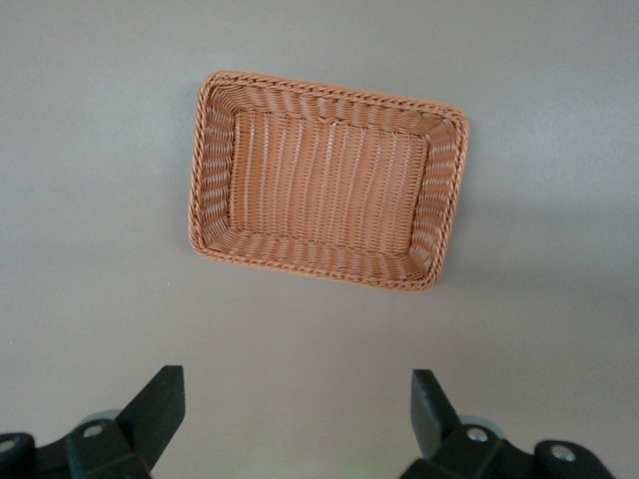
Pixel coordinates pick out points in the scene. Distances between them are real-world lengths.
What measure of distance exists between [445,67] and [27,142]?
1.990 feet

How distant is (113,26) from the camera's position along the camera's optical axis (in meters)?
0.53

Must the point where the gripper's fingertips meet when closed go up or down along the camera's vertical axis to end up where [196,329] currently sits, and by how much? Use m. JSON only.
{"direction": "down", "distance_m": 0.075}

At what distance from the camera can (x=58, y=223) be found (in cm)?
58.6

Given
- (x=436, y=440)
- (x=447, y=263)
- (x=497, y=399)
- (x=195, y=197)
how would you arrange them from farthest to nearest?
(x=497, y=399) > (x=447, y=263) > (x=195, y=197) > (x=436, y=440)

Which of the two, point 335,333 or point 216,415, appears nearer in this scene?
point 335,333

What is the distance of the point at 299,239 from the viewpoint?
1.888 feet

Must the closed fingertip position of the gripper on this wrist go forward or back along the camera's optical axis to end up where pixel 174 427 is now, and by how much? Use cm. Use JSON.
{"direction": "back", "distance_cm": 2.2}

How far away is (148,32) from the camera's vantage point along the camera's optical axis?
20.66 inches

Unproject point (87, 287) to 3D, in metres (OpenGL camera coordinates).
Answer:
(-0.371, -0.070, -0.606)

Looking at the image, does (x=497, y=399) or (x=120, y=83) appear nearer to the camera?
(x=120, y=83)

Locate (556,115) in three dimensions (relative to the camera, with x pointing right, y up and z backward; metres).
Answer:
(0.320, 0.176, -0.524)

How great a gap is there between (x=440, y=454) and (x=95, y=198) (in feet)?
2.03

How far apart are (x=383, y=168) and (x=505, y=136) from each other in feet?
0.57

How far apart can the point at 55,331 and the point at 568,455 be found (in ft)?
2.40

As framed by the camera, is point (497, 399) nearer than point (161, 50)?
No

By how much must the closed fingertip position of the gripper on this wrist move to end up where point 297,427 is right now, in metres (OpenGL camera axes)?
(-0.032, -0.244, -0.476)

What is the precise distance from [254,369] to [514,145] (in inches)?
20.31

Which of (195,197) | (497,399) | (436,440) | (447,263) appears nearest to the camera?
(436,440)

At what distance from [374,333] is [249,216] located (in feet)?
0.86

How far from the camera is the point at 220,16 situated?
51.7 centimetres

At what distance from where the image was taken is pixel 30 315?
2.032 ft

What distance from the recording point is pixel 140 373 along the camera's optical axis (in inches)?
24.92

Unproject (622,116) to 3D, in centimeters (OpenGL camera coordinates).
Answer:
(40.7, 17.3, -52.1)

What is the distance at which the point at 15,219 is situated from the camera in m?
0.59

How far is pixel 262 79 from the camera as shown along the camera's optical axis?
18.76 inches

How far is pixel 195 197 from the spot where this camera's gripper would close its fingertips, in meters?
0.40
